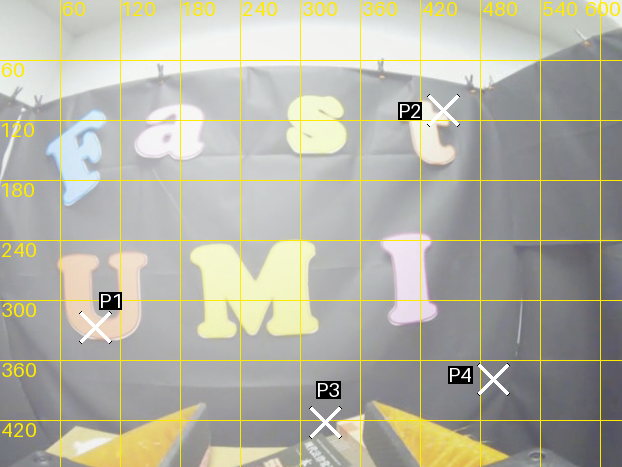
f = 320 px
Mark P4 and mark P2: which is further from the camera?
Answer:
Mark P2.
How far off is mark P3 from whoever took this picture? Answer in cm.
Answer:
79.3 cm.
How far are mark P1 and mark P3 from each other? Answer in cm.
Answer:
78.9 cm.
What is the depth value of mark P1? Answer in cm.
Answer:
78.2 cm.
